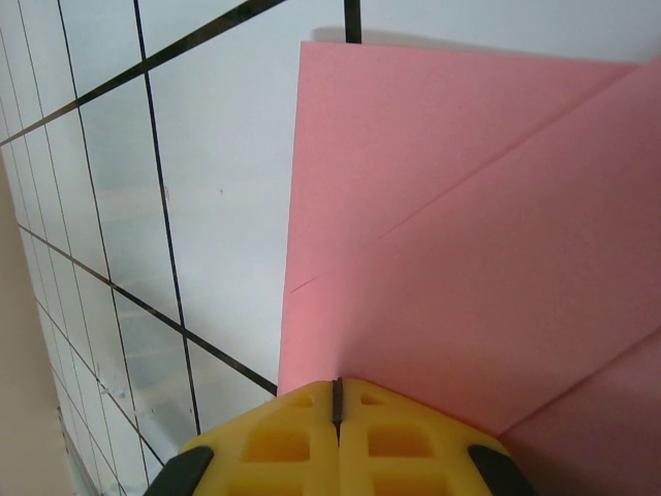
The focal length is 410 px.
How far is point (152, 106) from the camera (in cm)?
14.4
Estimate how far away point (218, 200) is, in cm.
12.1
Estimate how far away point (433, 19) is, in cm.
6.1
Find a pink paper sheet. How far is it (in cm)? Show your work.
Position in the image: (471, 269)
Edges: (466, 419), (487, 55)
Span in the image = √((487 - 466)² + (419 - 55)²) = 365 px
True span ≈ 5.9 cm
Depth = focal length × true span / span in the image = 410 × 5.9 / 365 = 6.6 cm
